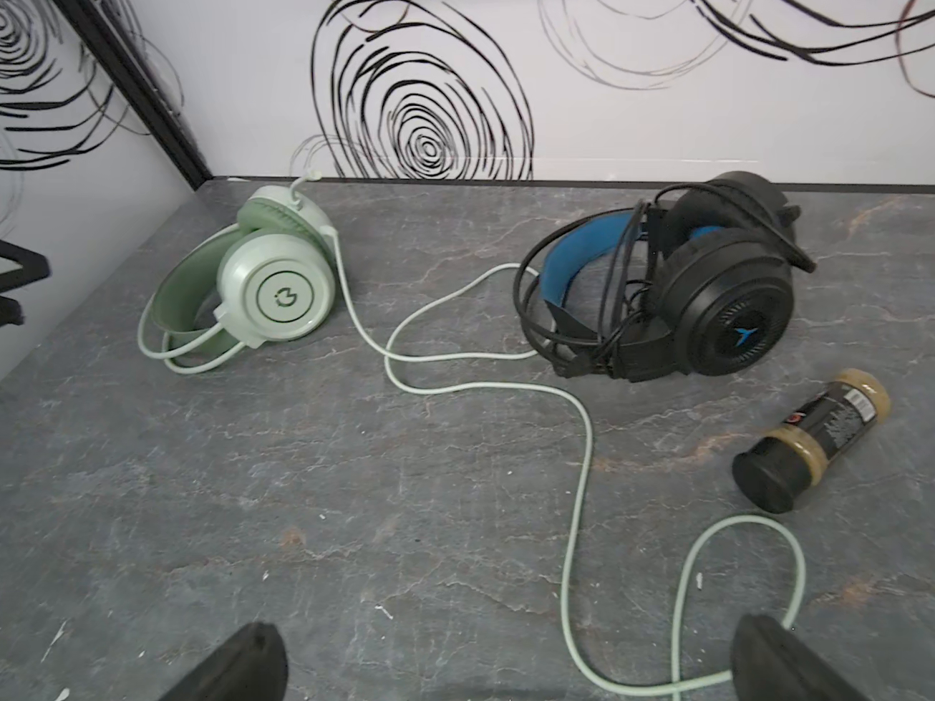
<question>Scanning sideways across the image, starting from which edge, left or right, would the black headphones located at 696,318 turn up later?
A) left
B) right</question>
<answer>A) left</answer>
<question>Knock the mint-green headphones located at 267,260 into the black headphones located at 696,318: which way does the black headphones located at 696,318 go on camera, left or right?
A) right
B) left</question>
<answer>A) right</answer>
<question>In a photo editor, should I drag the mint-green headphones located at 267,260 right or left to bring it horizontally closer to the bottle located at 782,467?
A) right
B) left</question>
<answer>A) right</answer>
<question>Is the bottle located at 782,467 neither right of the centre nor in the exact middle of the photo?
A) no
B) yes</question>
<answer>A) no</answer>
